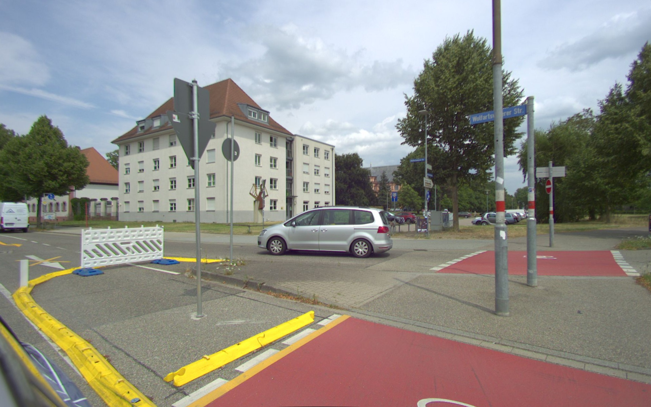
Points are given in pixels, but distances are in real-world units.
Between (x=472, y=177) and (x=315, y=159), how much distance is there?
32351 mm

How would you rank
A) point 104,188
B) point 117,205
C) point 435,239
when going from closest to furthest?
point 435,239
point 117,205
point 104,188

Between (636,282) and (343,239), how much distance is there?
6.93m

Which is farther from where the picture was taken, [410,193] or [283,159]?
[410,193]

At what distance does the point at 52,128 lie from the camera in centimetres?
3541

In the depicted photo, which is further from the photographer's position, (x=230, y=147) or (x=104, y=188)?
(x=104, y=188)

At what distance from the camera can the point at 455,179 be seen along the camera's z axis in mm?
21328

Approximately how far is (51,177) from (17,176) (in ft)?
12.3

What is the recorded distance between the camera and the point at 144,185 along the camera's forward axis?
46.4 m

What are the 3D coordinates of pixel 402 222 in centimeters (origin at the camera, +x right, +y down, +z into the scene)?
(261, 61, 1071)

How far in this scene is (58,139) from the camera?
3522cm

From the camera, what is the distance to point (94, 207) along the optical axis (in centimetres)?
5529

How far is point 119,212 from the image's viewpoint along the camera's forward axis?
164ft

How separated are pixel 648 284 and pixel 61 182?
42.5 metres

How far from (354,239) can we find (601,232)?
20034mm

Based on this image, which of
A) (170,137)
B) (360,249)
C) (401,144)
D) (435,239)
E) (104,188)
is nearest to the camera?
(360,249)

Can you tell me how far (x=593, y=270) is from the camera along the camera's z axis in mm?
8064

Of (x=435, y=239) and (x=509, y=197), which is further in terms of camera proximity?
(x=435, y=239)

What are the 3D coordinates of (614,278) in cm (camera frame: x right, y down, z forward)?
(613, 154, 705)

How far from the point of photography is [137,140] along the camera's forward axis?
155 ft

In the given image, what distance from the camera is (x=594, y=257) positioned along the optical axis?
35.0 feet

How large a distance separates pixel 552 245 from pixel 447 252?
5.01 meters

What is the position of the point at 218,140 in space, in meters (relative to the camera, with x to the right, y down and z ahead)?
(-11.53, -6.75, 38.12)
